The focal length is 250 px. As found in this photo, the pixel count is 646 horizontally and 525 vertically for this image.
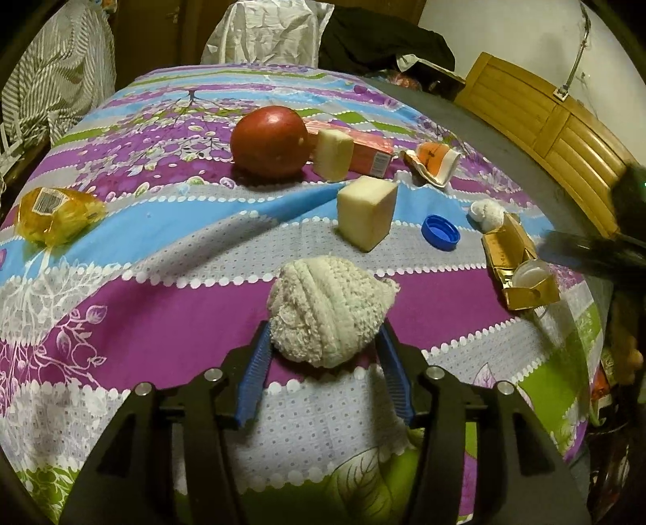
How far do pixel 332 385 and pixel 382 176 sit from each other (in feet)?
0.798

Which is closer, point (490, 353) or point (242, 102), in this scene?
point (490, 353)

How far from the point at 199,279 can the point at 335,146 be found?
18.3 centimetres

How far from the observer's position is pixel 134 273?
4.12 inches

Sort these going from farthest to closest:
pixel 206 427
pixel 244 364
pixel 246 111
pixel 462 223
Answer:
1. pixel 246 111
2. pixel 462 223
3. pixel 244 364
4. pixel 206 427

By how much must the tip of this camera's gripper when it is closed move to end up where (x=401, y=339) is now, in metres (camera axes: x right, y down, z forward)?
(0.045, 0.007, 0.007)

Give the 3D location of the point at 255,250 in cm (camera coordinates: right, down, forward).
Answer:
(-4.5, -1.2, 15.6)

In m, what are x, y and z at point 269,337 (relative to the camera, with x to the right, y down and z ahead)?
(-0.026, 0.032, 0.108)

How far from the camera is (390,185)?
176mm

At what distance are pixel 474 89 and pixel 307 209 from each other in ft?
6.034

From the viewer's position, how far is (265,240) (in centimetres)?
16.4

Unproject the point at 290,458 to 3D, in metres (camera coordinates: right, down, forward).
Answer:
(-0.016, 0.083, 0.084)

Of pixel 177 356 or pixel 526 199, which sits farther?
pixel 526 199

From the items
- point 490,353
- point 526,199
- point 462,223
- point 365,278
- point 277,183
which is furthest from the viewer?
point 526,199

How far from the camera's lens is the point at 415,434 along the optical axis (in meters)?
0.100

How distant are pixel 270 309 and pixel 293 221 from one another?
3.53 inches

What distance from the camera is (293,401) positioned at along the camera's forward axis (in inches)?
4.03

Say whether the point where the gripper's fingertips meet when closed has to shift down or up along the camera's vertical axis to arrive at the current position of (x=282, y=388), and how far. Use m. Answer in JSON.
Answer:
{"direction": "down", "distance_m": 0.021}

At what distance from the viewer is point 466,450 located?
95mm

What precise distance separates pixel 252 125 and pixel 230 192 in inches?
2.47

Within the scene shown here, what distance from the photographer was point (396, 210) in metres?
0.230

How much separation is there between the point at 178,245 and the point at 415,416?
0.142 metres

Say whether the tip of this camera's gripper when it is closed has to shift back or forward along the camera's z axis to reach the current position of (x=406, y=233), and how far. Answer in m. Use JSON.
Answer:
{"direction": "forward", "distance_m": 0.080}

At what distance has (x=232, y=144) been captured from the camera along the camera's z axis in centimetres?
19.6

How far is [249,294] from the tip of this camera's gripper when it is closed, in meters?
0.047

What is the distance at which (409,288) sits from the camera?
0.548 ft

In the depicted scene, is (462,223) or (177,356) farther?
(462,223)
